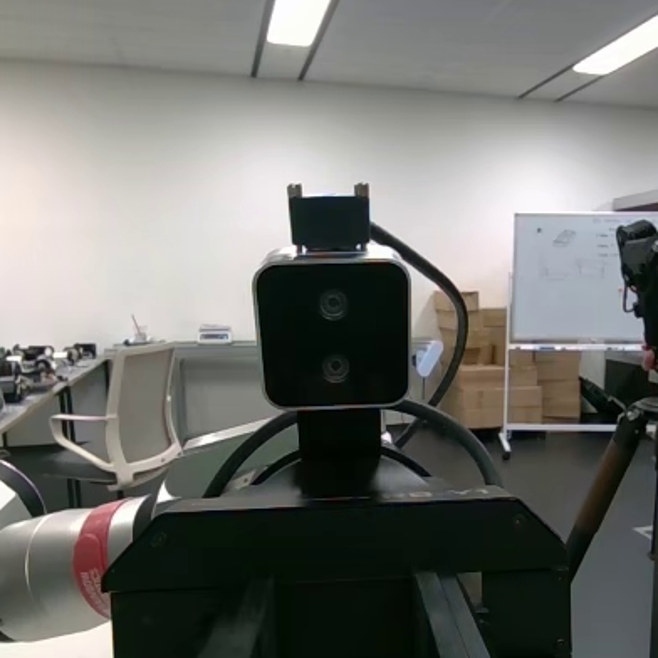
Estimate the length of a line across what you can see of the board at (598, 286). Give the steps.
Physical size ≈ 99.2 cm
Edges: (598, 212), (598, 341)
Apparent size = 341 − 212 = 129 px
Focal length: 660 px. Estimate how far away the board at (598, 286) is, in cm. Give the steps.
Depth = focal length × physical size / apparent size = 660 × 99.2 / 129 = 507.5 cm
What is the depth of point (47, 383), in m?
3.506
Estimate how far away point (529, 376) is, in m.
5.383
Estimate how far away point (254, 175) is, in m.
5.353
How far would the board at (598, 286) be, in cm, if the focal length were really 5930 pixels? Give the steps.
Depth = focal length × physical size / apparent size = 5930 × 99.2 / 129 = 4560.1 cm
